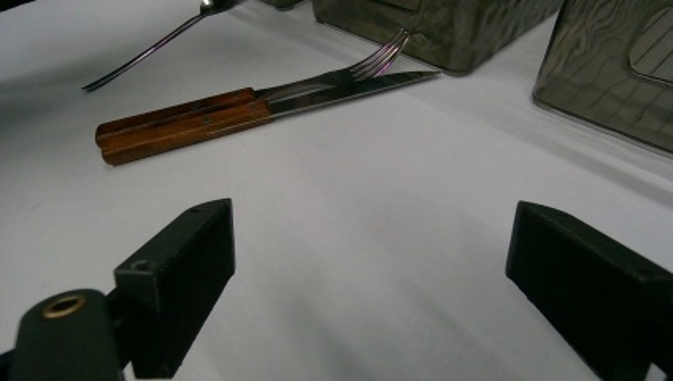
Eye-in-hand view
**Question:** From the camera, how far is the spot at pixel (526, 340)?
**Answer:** ~11.2 cm

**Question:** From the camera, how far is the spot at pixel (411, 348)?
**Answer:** ~11.5 cm

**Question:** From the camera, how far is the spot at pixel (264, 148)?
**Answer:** ~19.2 cm

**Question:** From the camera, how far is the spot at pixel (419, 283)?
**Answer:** ~13.0 cm

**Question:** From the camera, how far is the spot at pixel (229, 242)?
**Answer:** ~8.9 cm

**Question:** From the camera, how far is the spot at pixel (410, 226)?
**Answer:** ~14.7 cm

